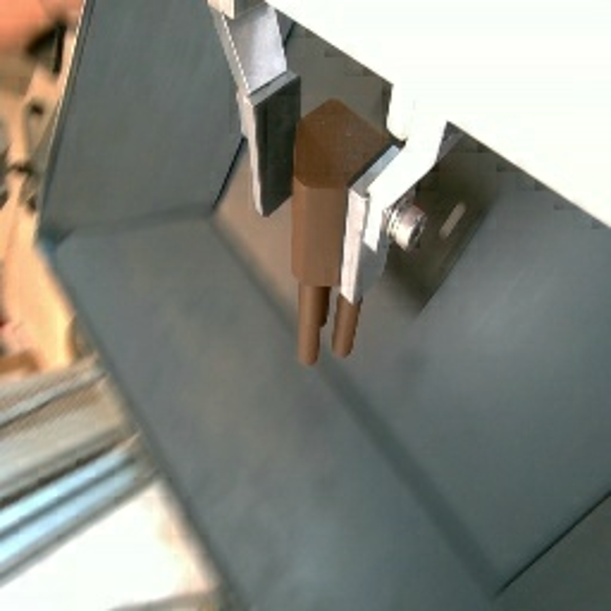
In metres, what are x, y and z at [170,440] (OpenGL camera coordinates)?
(-0.149, -0.118, -0.432)

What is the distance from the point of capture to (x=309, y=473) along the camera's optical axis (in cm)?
42.2

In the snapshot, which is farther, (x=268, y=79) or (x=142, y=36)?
(x=142, y=36)

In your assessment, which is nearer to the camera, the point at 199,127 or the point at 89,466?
the point at 89,466

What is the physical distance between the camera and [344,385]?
1.519ft

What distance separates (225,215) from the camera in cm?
53.4

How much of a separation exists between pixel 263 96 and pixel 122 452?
441 mm

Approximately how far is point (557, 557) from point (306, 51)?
0.48 m

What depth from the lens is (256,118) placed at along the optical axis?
0.414 feet

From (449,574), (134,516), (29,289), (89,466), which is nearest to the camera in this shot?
(449,574)

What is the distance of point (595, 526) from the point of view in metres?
0.33

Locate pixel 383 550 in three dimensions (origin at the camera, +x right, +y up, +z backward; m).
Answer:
(0.091, -0.197, -0.397)

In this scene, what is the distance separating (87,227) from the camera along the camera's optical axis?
52.2cm

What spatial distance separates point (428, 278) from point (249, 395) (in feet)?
0.75

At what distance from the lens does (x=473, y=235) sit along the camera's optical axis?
375mm

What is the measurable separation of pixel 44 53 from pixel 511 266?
2.932ft

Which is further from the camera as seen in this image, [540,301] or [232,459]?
[232,459]

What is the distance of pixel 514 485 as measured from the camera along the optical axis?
377 mm

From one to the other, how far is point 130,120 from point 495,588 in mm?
590

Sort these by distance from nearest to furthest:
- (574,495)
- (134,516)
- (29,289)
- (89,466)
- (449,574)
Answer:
1. (574,495)
2. (449,574)
3. (89,466)
4. (134,516)
5. (29,289)

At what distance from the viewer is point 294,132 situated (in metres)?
0.14

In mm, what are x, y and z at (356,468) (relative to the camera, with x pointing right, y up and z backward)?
(67, -140, -425)

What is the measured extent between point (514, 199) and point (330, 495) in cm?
29.8
